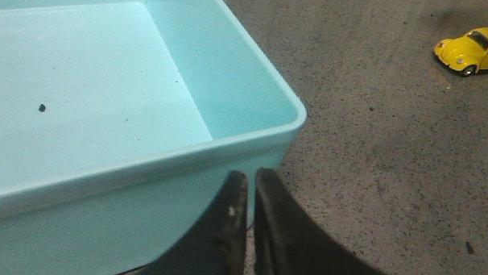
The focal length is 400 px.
how far ahead of the gripper tips is the yellow beetle along its axis
(in inches) Digits only.
12.7
How far left or right should I steer the arm to line up with the yellow beetle? (in inches)
right: 9.9
